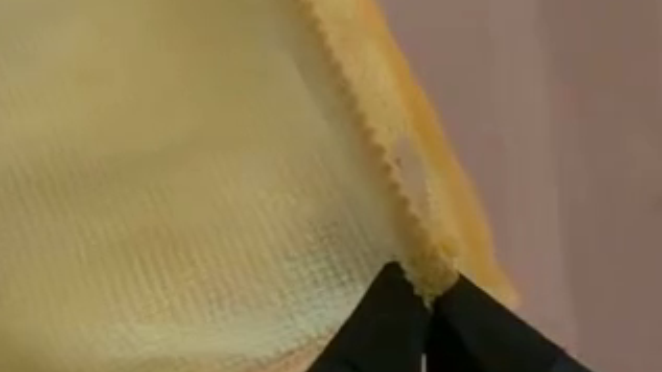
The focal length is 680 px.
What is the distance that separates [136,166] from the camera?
13.9cm

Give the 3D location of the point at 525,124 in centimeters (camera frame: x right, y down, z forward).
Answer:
(4.5, -1.4, 16.0)

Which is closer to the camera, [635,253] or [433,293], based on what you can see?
[433,293]

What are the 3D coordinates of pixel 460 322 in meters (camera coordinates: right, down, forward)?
(0.016, 0.017, 0.085)

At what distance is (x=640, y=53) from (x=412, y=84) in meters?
0.063

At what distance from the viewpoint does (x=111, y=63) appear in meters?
0.146

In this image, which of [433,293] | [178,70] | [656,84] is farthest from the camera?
[656,84]

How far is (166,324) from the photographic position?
0.127 m

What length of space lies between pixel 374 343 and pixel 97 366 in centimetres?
6.7

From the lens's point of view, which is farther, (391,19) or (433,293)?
(391,19)

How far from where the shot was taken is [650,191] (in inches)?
6.25

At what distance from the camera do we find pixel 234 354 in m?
0.126

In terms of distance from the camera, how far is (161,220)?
0.443ft

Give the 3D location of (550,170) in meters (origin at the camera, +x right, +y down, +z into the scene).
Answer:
(0.050, -0.004, 0.156)

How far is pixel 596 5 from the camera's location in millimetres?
177

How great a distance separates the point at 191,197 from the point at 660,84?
11.9 cm

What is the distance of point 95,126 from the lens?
0.462 feet

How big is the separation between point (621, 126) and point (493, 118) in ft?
0.107

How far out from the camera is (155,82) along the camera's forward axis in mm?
146

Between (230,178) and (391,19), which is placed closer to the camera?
(230,178)

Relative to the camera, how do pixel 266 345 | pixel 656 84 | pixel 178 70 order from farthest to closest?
pixel 656 84, pixel 178 70, pixel 266 345

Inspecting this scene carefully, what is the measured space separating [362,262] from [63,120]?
6.7 centimetres

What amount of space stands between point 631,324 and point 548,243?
0.081 ft
